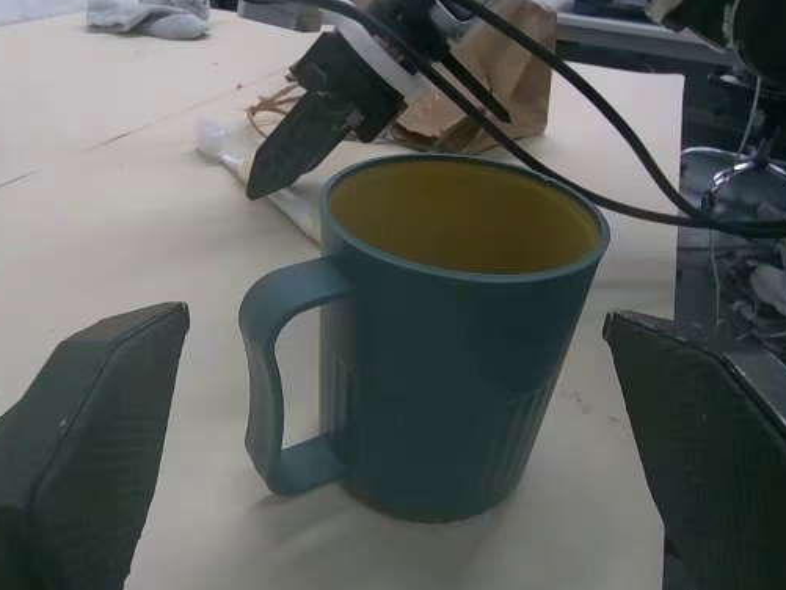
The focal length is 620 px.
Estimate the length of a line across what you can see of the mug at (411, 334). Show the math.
Physical span: about 8.9 cm
Opposite edges: (261, 279), (552, 387)
Span in pixels = sqrt((552 - 261)^2 + (387 - 279)^2) = 310 px
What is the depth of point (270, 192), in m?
0.368
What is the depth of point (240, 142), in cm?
45.6
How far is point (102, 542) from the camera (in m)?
0.068
